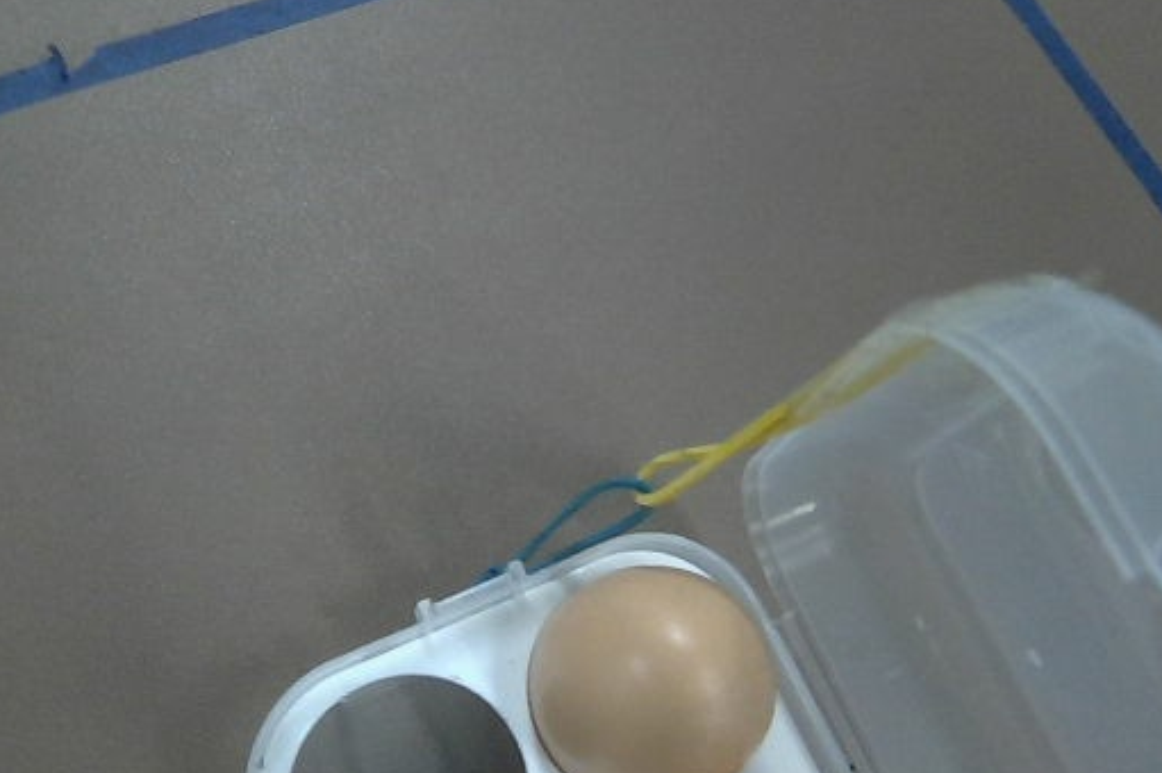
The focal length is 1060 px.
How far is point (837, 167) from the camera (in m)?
0.289
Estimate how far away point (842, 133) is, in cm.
29.3
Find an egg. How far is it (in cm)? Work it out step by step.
Pixel: (653, 674)
Edge pixels: (565, 772), (736, 602)
Size in the image = √((736 - 565)² + (772 - 602)²) = 241 px
True size ≈ 4.3 cm
Distance from the camera = focal length × true size / size in the image = 1060 × 4.3 / 241 = 18.9 cm
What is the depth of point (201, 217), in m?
0.247
